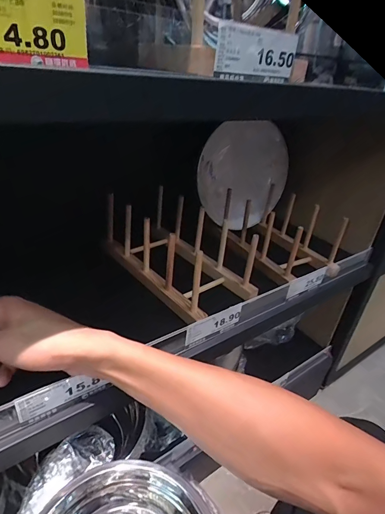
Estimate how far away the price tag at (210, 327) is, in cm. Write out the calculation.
Edge pixels: (185, 338), (241, 311)
Real size ≈ 8.1 cm
Apparent size = √((241 − 185)² + (338 − 311)²) = 62 px
Focal length ≈ 330 px
Depth = focal length × real size / apparent size = 330 × 8.1 / 62 = 43.1 cm
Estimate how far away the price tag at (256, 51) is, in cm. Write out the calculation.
Edge pixels: (216, 44), (295, 59)
Real size ≈ 6.6 cm
Apparent size = √((295 − 216)² + (59 − 44)²) = 80 px
Depth = focal length × real size / apparent size = 330 × 6.6 / 80 = 27.2 cm
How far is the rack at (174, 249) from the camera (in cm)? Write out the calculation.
Edge pixels: (107, 218), (257, 295)
Real size ≈ 27.1 cm
Apparent size = √((257 − 107)² + (295 − 218)²) = 169 px
Depth = focal length × real size / apparent size = 330 × 27.1 / 169 = 52.9 cm
